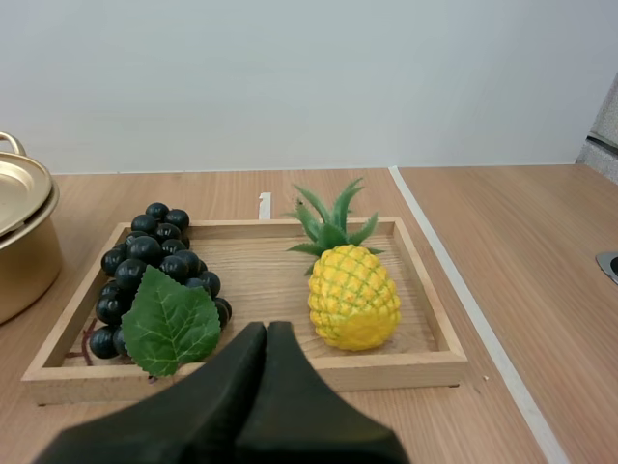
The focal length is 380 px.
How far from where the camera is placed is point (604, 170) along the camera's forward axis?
48.2 centimetres

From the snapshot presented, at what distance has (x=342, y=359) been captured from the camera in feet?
0.747

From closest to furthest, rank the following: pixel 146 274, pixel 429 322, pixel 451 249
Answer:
pixel 146 274
pixel 429 322
pixel 451 249

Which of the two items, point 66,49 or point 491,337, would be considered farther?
point 66,49

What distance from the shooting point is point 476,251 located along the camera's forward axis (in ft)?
1.159

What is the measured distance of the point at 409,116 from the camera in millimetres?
459

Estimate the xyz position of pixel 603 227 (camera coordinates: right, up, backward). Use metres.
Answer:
(0.308, 0.008, -0.390)

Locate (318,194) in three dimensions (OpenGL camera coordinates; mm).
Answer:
(8, 48, -436)

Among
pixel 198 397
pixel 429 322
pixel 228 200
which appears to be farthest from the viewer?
pixel 228 200

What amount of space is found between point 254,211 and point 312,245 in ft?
0.464

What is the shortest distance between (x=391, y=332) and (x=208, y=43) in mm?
345

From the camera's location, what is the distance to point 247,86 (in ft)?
1.388

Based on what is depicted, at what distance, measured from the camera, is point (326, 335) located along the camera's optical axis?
242mm

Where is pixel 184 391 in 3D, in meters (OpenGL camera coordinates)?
(-0.024, -0.029, -0.069)

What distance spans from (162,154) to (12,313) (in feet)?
0.823

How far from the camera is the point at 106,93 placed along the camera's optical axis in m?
0.415

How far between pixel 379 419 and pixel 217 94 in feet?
1.213

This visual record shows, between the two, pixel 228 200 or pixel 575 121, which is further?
pixel 575 121

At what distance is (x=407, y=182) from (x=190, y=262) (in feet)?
0.983

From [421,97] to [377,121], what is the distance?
0.058m

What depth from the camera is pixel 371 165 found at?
1.619 feet

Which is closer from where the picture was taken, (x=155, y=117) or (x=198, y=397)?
(x=198, y=397)

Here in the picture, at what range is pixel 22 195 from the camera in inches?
11.25
